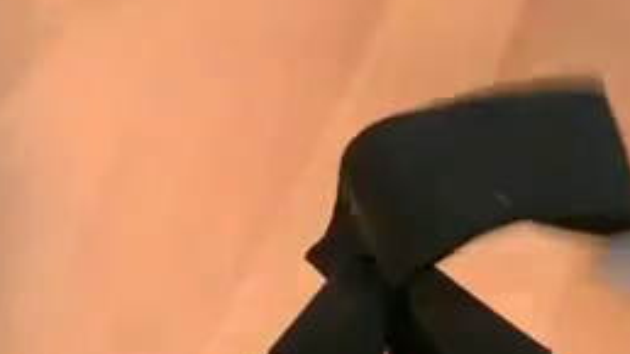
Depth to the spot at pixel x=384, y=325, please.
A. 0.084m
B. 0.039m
A

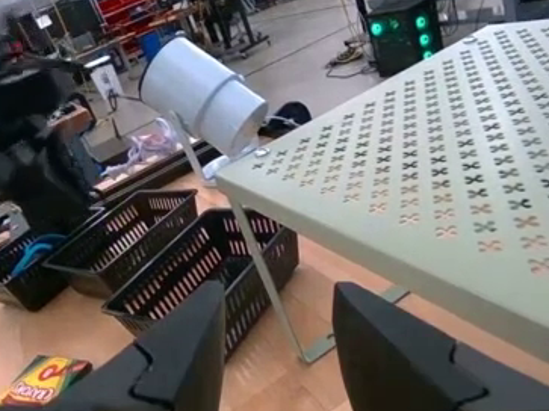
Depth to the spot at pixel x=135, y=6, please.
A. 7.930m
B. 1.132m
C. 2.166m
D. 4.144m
D

